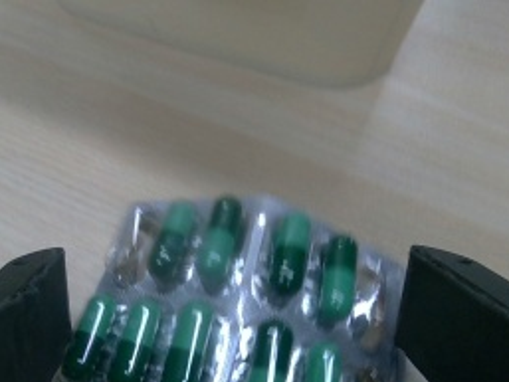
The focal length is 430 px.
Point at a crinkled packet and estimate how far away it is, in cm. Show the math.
Location: (232, 357)
Edge pixels: (97, 285), (400, 370)
Apparent size = √((400 - 97)² + (370 - 285)²) = 315 px
True size ≈ 6.8 cm
Distance from the camera = focal length × true size / apparent size = 430 × 6.8 / 315 = 9.3 cm
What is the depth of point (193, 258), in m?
0.098
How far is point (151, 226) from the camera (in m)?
0.108
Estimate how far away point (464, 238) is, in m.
0.124
